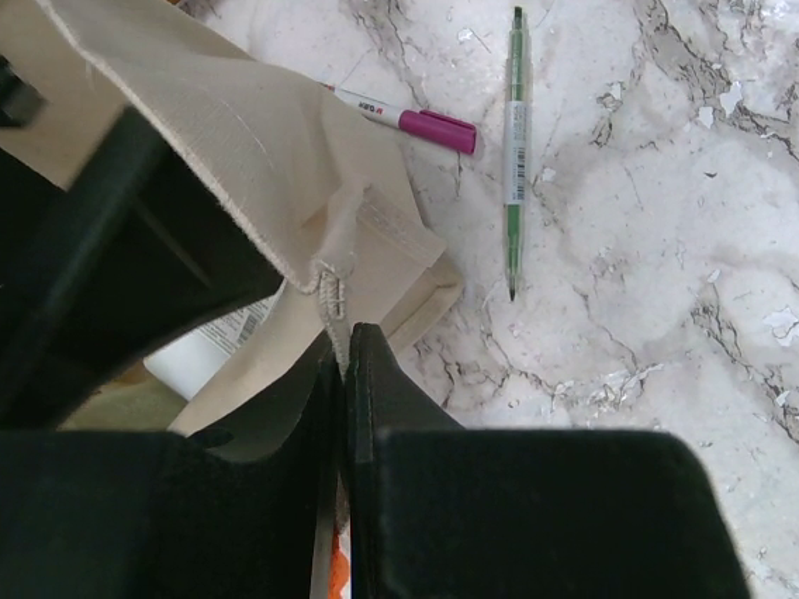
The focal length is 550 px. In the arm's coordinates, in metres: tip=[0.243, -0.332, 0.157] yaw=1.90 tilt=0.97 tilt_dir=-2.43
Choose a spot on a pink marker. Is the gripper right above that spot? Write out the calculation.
Pink marker: pixel (408, 125)
Where the gripper would land: (498, 304)
Error right in the picture ≈ -0.043 m
Error up in the picture ≈ 0.092 m
Picture right, in the arm's axes = (cos(yaw), sin(yaw)) = (cos(1.90), sin(1.90)) = (-0.323, 0.946)
Picture up, in the arm's axes = (-sin(yaw), cos(yaw)) = (-0.946, -0.323)
Move = error right * picture right + error up * picture up = -0.043 * (-0.323, 0.946) + 0.092 * (-0.946, -0.323) = (-0.073, -0.070) m
Goal = tip + move = (0.243, -0.332) + (-0.073, -0.070) = (0.170, -0.402) m
Distance to move = sqrt((-0.073)^2 + (-0.070)^2) = 0.101 m
Lined up (within 0.02 m)? 0.101 >= 0.02, so no
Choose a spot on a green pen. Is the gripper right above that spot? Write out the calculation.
Green pen: pixel (515, 149)
Where the gripper would land: (498, 304)
Error right in the picture ≈ 0.011 m
Error up in the picture ≈ 0.075 m
Picture right, in the arm's axes = (cos(yaw), sin(yaw)) = (cos(1.90), sin(1.90)) = (-0.323, 0.946)
Picture up, in the arm's axes = (-sin(yaw), cos(yaw)) = (-0.946, -0.323)
Move = error right * picture right + error up * picture up = 0.011 * (-0.323, 0.946) + 0.075 * (-0.946, -0.323) = (-0.075, -0.014) m
Goal = tip + move = (0.243, -0.332) + (-0.075, -0.014) = (0.168, -0.346) m
Distance to move = sqrt((-0.075)^2 + (-0.014)^2) = 0.076 m
Lined up (within 0.02 m)? 0.076 >= 0.02, so no
